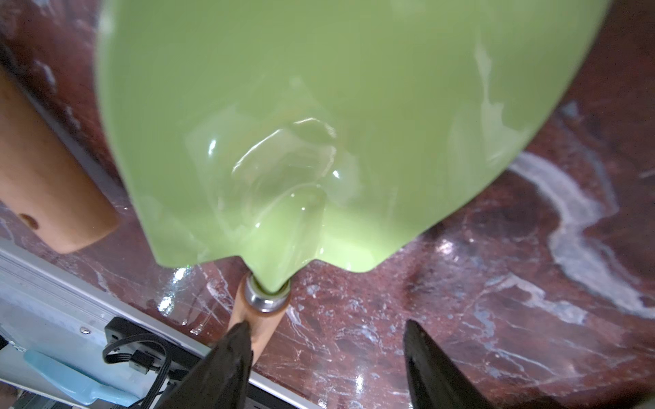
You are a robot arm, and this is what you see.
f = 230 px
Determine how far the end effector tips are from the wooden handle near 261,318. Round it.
3 centimetres in a straight line.
